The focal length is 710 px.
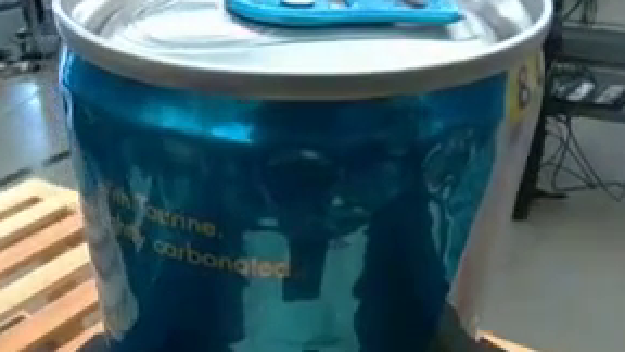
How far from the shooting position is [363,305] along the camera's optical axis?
73mm

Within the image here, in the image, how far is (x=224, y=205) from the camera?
0.07m

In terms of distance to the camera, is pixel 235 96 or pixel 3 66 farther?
pixel 3 66

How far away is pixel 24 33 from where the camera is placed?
4.33 metres

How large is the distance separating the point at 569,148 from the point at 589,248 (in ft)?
2.28

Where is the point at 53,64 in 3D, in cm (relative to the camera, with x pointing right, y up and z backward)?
(-155.7, 67.1, -412.3)

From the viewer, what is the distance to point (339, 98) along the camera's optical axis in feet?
0.21

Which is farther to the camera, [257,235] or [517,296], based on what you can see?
[517,296]

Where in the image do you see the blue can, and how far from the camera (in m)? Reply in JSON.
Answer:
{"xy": [287, 257], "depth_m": 0.069}

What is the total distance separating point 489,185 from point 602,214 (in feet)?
8.30

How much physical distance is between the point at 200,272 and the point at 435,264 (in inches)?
0.97

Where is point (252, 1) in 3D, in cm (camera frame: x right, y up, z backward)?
(-0.7, 1.9, -7.9)

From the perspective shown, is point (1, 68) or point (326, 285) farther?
point (1, 68)

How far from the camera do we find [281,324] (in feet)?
0.24

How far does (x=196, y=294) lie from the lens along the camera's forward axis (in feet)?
0.24

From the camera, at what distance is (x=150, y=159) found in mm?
67

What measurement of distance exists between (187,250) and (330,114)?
0.02 metres

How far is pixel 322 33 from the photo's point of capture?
0.07 m
